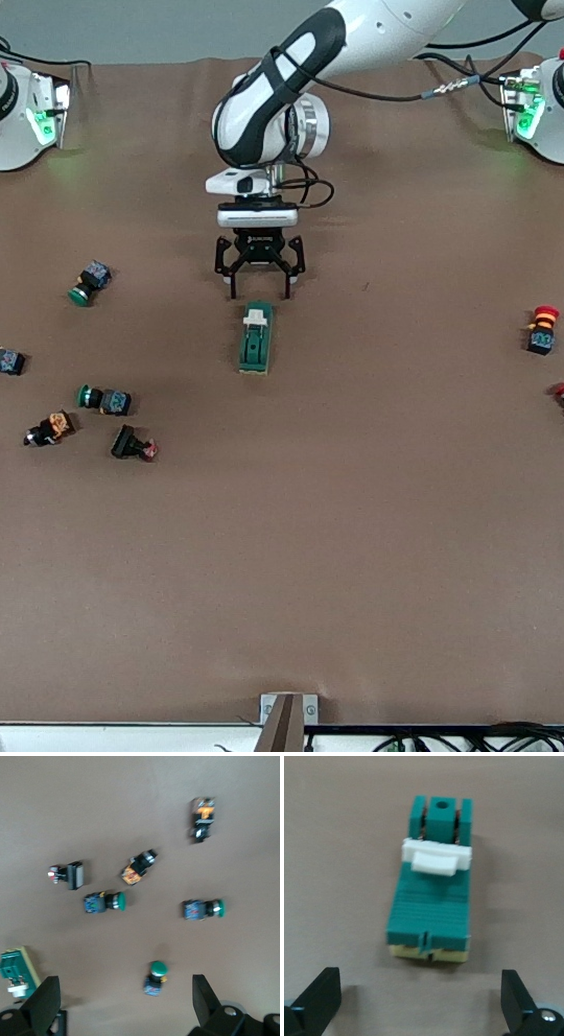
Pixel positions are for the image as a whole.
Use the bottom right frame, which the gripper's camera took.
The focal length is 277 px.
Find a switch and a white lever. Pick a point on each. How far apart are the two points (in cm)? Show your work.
Switch: pixel (430, 900), depth ≈ 15.4 cm
White lever: pixel (437, 856), depth ≈ 15.1 cm
Offset across the image ≈ 2.4 cm
Depth offset = 15.4 - 15.1 = 0.3 cm
Distance = sqrt(offset across the image^2 + depth offset^2) = sqrt(2.4^2 + 0.3^2) = 2.4 cm
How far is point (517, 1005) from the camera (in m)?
0.119
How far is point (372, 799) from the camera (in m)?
0.275
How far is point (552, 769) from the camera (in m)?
0.321
